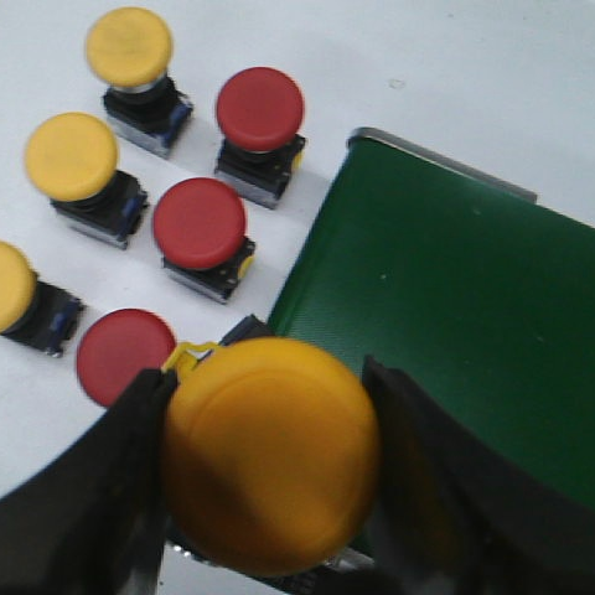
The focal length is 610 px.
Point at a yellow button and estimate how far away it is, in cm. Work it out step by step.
Position in the image: (272, 453)
Edge pixels: (161, 457), (378, 457)
Span in pixels = 378 - 161 = 217 px
Real span ≈ 3.8 cm
Depth = focal length * real span / span in pixels = 610 * 3.8 / 217 = 10.7 cm
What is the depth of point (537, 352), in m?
0.235
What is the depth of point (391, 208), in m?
0.249
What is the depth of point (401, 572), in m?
0.100
